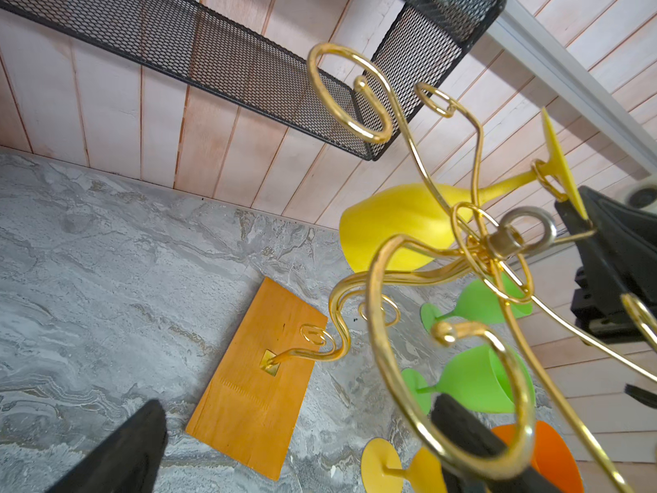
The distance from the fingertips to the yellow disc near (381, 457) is 15.3 in.
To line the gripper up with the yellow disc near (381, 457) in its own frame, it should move 4.6 in right and 13.0 in down.
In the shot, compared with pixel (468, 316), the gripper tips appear lower.
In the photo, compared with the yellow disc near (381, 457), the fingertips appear higher.
